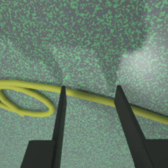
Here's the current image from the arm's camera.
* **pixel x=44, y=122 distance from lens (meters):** 0.180
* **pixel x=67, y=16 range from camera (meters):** 0.096
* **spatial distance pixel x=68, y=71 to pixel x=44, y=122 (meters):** 0.094
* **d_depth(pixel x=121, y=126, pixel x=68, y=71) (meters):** 0.039
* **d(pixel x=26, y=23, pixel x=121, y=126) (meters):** 0.147
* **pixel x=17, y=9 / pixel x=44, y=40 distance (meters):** 0.028
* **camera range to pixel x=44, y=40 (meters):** 0.109
